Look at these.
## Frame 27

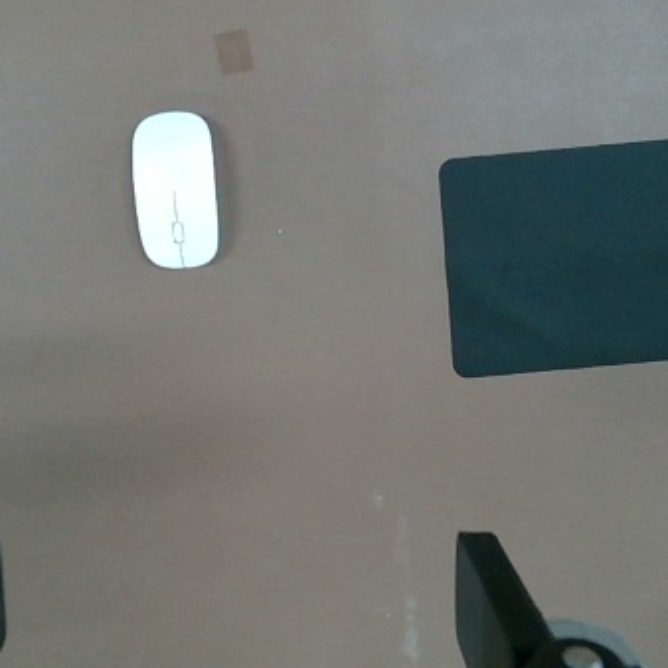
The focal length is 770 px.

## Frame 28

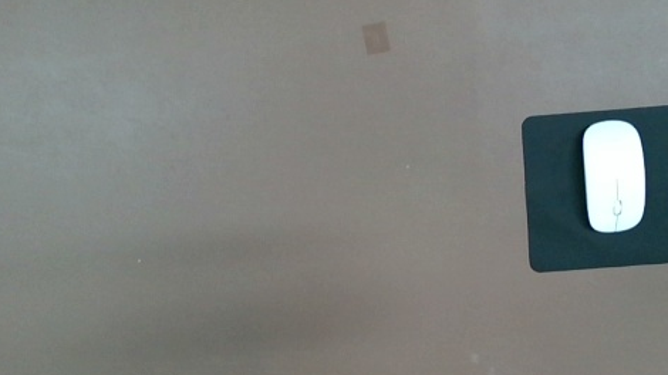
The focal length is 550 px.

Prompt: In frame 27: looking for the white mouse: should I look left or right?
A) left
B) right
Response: A

